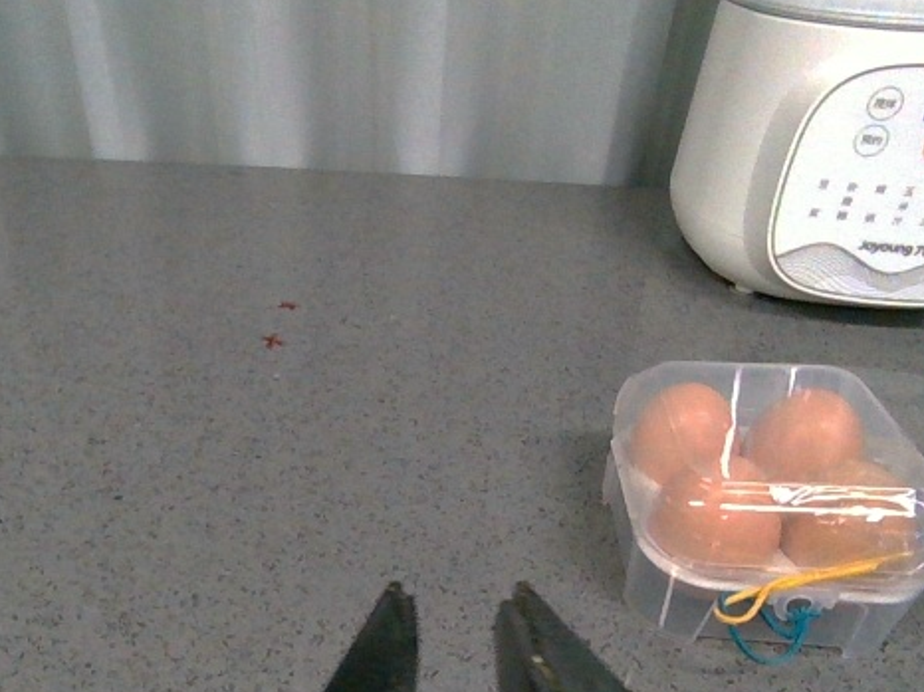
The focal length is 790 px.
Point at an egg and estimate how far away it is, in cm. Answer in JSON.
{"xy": [683, 431], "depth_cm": 29.2}
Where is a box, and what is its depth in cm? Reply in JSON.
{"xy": [754, 472], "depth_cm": 26.5}
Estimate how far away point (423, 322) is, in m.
0.488
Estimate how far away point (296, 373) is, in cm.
43.0
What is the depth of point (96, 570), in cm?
30.2
